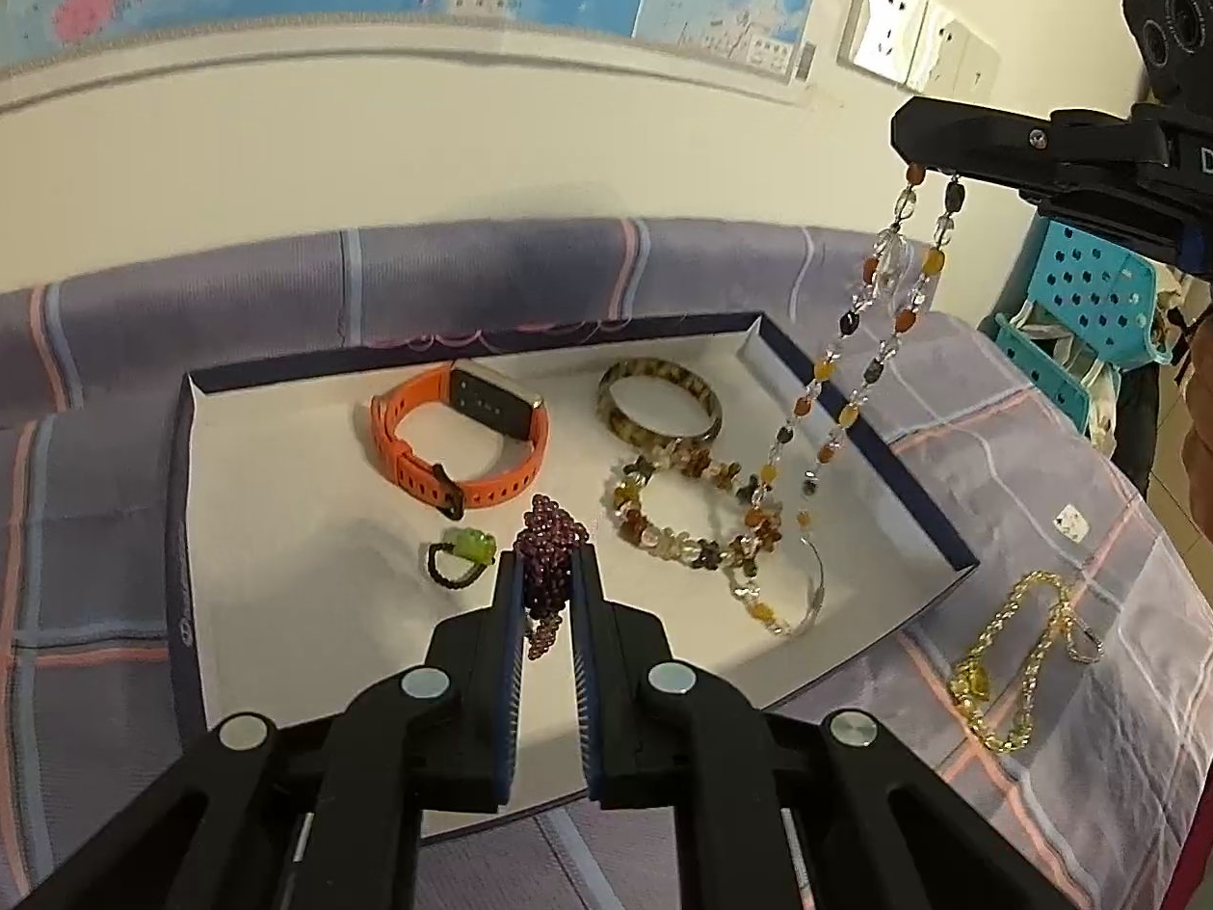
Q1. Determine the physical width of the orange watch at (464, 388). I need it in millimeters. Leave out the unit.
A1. 68

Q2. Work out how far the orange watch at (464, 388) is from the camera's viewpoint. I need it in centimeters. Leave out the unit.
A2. 24.8

